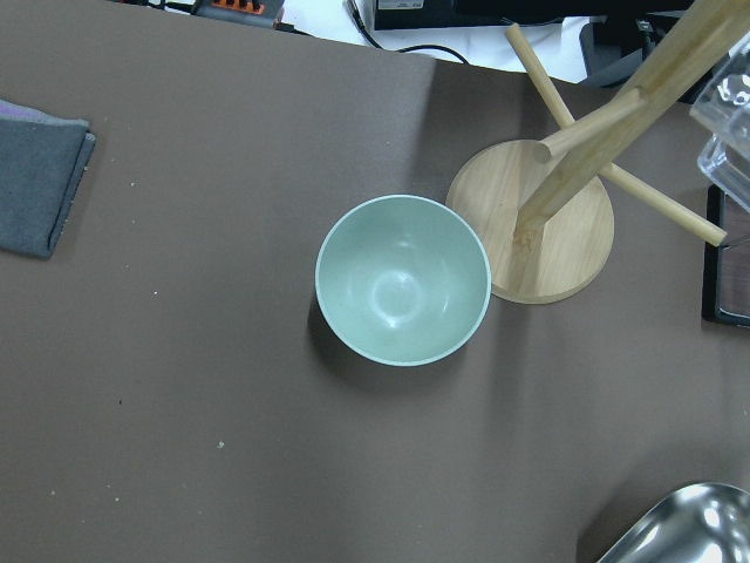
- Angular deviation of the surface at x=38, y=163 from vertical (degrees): 88
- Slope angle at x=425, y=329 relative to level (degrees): 41
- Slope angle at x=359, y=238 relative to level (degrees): 54
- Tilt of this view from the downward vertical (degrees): 13
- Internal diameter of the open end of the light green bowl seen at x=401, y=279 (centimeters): 12.5
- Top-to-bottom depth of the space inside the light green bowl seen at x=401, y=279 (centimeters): 4.5
